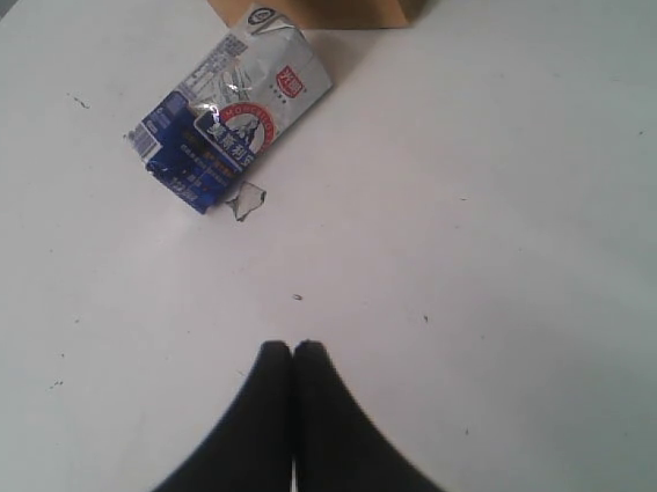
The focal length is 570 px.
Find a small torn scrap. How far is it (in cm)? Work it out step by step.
Pixel: (252, 198)
Opposite edges: (233, 212), (258, 188)
Apparent span = √((258 − 233)² + (212 − 188)²) = 35 px
True span ≈ 1.8 cm
Distance from the camera = focal length × true span / apparent span = 570 × 1.8 / 35 = 29.3 cm
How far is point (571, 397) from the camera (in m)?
0.171
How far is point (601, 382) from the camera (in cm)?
16.9
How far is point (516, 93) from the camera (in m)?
0.237
